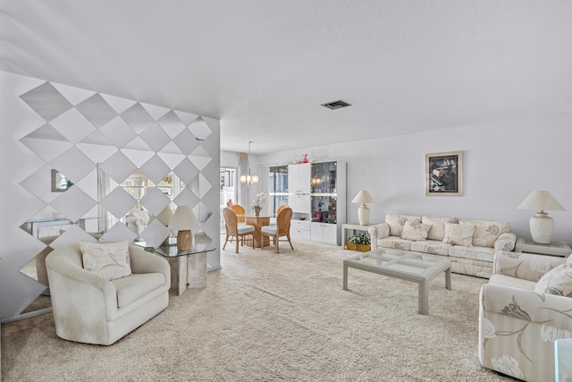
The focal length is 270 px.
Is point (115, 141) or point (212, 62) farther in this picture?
point (115, 141)

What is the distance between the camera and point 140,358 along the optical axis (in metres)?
2.11

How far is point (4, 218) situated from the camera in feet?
8.71

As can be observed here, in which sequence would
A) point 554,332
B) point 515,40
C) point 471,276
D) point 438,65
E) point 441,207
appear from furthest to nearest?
point 441,207 > point 471,276 > point 438,65 > point 515,40 > point 554,332

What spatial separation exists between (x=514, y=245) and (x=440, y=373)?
9.28 feet

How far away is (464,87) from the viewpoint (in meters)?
3.01

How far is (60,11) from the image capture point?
5.69 ft

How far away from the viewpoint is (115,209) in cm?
337

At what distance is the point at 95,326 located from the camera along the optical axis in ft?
7.38

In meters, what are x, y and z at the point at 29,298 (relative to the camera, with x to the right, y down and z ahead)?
(-2.63, 1.10, 2.81)

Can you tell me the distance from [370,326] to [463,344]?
745 millimetres

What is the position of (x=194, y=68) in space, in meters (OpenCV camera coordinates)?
(-0.86, -1.15, 2.58)

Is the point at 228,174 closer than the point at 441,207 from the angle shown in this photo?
No

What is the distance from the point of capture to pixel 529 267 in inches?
107

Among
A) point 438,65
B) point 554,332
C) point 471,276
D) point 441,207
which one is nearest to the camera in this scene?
point 554,332

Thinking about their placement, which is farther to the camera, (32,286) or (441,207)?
(441,207)

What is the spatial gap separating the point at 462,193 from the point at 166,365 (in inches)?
198

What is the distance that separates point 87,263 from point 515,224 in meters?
5.84

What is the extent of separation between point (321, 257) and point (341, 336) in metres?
2.85

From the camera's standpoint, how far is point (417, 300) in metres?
3.18

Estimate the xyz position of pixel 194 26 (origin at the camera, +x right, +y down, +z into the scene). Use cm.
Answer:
(-64, -114, 190)

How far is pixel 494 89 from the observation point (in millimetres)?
3084

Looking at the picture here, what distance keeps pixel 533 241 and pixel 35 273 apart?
6216 millimetres
